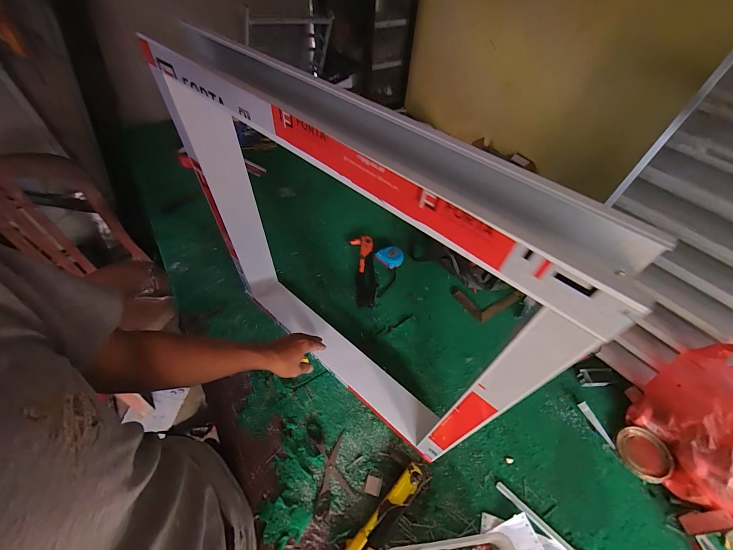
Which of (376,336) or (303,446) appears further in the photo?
(376,336)

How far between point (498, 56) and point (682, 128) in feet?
3.46

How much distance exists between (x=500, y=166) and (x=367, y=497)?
0.62m

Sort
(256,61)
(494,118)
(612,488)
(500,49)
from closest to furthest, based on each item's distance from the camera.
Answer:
(256,61) < (612,488) < (500,49) < (494,118)

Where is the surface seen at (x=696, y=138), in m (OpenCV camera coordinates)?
(0.602, -0.248, 0.577)

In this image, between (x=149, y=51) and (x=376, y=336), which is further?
(x=376, y=336)

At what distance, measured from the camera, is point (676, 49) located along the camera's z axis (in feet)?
3.45

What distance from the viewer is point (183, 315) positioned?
2.669ft

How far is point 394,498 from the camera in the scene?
57.0 centimetres

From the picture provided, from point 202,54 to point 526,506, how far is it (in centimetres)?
92.7

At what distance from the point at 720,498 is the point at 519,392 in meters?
0.65

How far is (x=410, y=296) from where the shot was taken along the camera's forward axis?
0.88 m

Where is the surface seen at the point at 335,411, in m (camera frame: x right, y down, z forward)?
(-0.067, 0.297, 0.687)

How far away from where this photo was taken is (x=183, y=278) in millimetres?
869

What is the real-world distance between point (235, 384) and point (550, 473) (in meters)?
0.68

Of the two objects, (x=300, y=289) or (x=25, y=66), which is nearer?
(x=300, y=289)

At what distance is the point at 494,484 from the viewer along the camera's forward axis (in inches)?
24.22

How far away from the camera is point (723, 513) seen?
0.59 m

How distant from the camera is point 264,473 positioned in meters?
0.61

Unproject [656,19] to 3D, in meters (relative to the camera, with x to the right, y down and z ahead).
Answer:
(0.916, -0.807, 1.000)

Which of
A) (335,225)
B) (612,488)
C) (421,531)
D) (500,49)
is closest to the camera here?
(421,531)

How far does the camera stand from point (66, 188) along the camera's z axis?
1.25 meters

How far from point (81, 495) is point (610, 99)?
5.779ft
